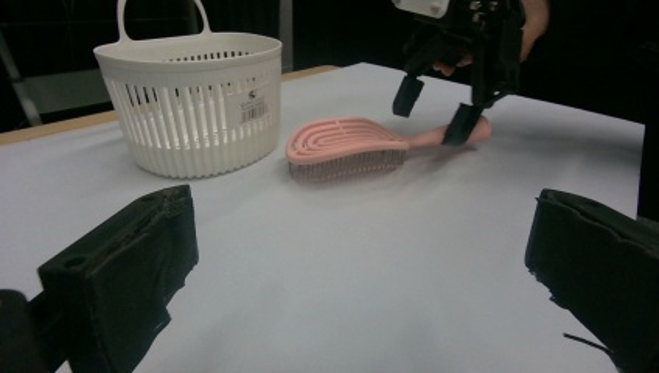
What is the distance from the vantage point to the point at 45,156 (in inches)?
12.72

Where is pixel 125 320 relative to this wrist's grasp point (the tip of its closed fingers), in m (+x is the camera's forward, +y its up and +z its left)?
(-0.052, -0.017, 0.047)

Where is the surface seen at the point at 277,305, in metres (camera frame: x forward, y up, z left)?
(0.189, -0.067, 0.029)

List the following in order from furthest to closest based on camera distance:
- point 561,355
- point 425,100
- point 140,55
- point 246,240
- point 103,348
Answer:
point 425,100 → point 140,55 → point 246,240 → point 561,355 → point 103,348

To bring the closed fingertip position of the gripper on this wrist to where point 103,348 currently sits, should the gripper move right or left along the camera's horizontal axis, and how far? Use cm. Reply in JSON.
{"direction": "left", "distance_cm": 4.8}

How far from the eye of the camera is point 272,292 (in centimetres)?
19.7

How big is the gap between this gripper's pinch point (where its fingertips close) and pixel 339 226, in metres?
0.14

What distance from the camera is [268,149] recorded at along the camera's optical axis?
1.119 feet

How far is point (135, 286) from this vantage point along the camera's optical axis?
0.06 m

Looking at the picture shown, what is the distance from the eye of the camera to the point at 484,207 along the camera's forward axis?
0.28 meters

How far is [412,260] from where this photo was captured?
0.739ft

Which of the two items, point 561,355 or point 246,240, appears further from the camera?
point 246,240

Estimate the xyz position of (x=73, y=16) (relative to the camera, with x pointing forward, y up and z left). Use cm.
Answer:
(144.4, 73.6, 110.3)

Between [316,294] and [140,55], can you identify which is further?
[140,55]

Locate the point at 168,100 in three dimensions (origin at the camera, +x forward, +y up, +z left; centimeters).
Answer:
(25.6, 6.6, 12.3)

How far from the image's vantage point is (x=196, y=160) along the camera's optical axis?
288 mm

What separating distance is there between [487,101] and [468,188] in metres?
0.08

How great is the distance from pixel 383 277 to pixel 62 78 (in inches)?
69.32

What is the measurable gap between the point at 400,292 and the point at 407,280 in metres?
0.01

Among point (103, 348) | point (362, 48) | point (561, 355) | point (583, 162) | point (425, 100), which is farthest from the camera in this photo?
point (362, 48)

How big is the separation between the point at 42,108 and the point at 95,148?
1.47 meters

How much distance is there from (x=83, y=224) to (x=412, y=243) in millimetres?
235

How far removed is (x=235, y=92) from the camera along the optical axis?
0.898 ft

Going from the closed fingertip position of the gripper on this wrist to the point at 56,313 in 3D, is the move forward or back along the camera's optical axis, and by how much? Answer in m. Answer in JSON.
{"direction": "back", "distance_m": 0.060}

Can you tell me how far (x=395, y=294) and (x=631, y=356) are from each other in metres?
0.14

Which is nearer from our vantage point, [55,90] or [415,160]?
[415,160]

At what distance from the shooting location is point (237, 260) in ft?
0.71
